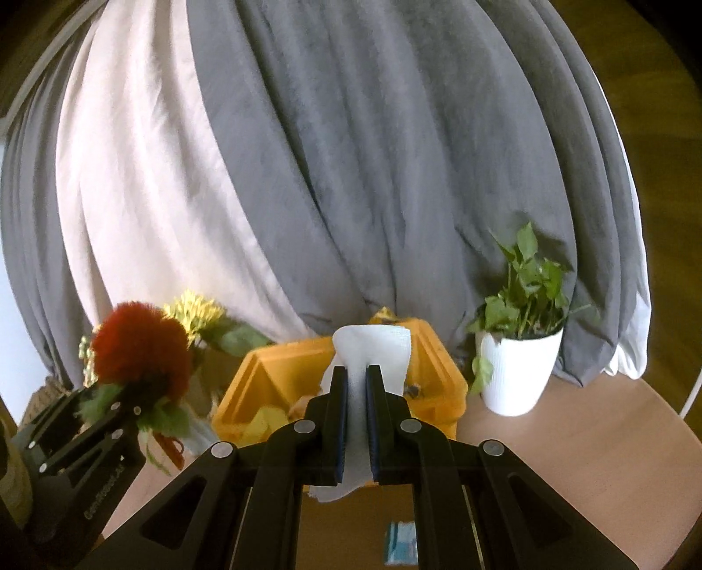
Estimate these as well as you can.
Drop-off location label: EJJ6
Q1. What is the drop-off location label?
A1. The drop-off location label is EJJ6.

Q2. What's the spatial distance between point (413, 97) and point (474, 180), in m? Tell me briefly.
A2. Approximately 0.166 m.

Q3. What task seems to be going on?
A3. Moving a white cloth

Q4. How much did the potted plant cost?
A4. Can't tell from the photo

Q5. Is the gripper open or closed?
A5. The gripper is mostly closed, with a small gap between its fingers.

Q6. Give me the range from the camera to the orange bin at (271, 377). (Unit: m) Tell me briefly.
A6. Approximately 0.431 m.

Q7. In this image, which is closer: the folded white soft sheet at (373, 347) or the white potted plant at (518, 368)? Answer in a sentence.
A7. That's the folded white soft sheet.

